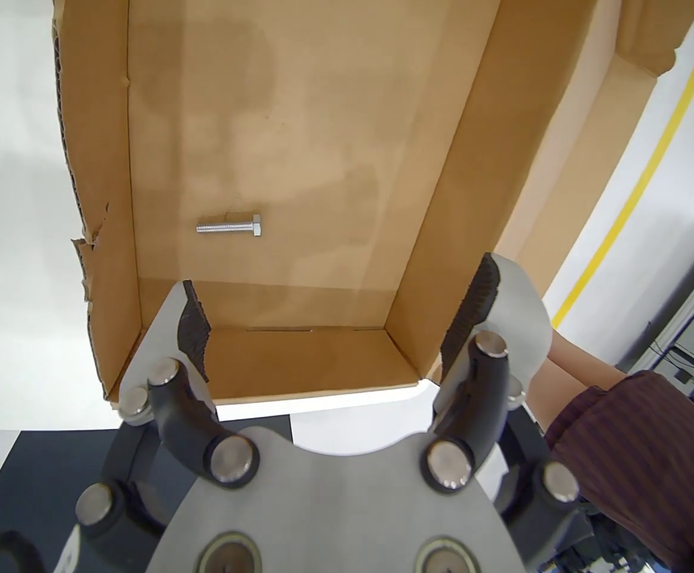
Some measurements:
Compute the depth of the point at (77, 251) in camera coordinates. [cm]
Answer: ~11.3 cm
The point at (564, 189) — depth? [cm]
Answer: ~30.4 cm
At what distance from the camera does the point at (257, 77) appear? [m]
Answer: ~0.146 m
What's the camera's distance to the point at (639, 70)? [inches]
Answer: ~9.6 in
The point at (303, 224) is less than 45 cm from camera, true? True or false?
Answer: true
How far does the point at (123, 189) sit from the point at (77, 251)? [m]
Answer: ~0.052 m
